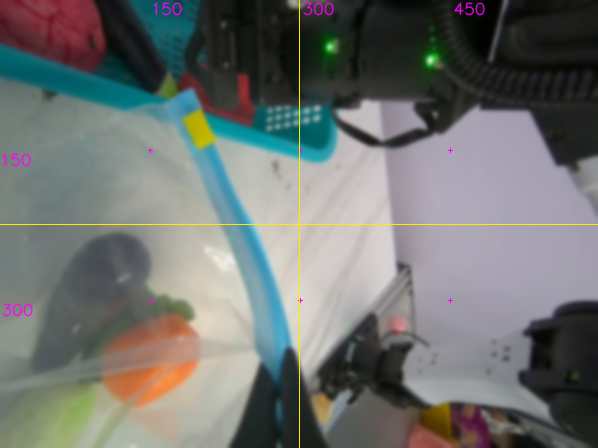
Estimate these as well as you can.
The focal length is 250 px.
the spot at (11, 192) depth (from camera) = 173 mm
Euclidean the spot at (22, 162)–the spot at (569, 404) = 462 mm
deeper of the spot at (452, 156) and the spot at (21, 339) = the spot at (452, 156)
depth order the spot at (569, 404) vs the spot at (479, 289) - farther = the spot at (479, 289)
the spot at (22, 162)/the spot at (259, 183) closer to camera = the spot at (22, 162)
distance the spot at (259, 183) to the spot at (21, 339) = 265 mm
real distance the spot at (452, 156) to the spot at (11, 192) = 699 mm
